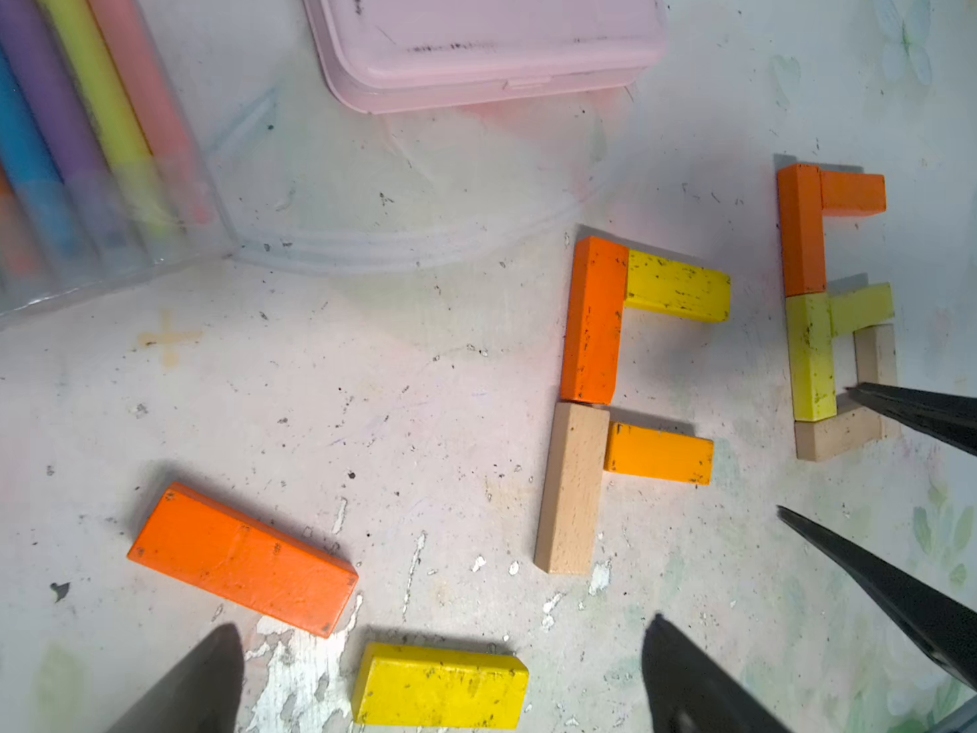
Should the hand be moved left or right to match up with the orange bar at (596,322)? right
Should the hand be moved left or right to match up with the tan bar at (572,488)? right
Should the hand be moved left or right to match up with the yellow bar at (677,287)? right
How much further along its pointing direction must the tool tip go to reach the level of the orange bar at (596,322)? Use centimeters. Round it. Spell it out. eighteen centimetres
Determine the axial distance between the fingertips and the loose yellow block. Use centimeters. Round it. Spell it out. seven centimetres
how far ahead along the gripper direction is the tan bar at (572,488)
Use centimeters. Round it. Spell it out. thirteen centimetres
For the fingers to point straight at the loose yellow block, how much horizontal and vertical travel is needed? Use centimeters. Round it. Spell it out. zero centimetres left, then fourteen centimetres down
